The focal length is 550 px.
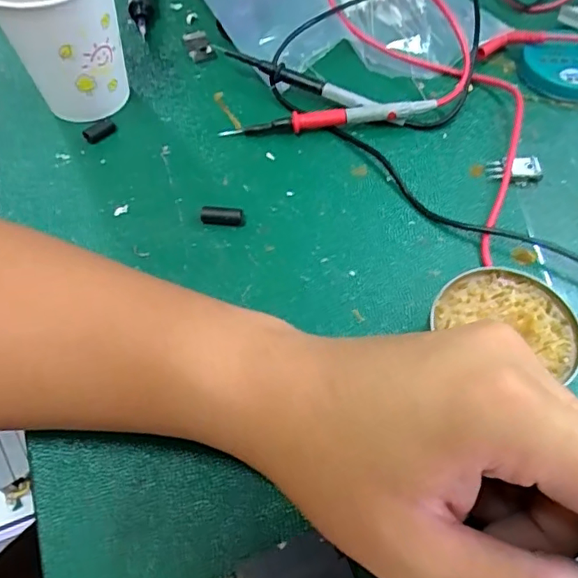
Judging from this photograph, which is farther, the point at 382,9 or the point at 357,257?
the point at 382,9

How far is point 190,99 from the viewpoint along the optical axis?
36.5 centimetres

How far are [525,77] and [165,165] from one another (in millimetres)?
243

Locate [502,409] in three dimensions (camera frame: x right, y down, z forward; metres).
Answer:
(0.055, 0.031, 0.140)

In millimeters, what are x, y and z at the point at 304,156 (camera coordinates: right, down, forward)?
(9, -81, 335)

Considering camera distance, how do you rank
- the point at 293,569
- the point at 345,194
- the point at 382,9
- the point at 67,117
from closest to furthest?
1. the point at 293,569
2. the point at 345,194
3. the point at 67,117
4. the point at 382,9

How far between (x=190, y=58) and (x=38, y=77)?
0.349 ft

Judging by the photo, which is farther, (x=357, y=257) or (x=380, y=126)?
(x=380, y=126)

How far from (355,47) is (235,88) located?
0.087 m

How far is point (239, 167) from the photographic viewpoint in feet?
1.081

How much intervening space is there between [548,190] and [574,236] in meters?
0.034

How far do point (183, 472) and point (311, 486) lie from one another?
86 mm

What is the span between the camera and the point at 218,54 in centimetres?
38.6

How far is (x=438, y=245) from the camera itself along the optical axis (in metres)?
0.297

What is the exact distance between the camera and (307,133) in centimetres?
34.3

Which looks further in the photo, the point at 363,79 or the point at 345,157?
the point at 363,79

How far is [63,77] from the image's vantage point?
31.9 centimetres

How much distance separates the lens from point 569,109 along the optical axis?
35.2cm

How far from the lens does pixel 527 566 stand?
147 millimetres

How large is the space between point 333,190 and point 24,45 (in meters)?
0.190

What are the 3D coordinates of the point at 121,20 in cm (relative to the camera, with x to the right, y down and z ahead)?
(-12.6, -20.2, 41.5)

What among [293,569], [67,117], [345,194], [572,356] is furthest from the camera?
[67,117]

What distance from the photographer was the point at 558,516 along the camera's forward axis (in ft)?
0.540
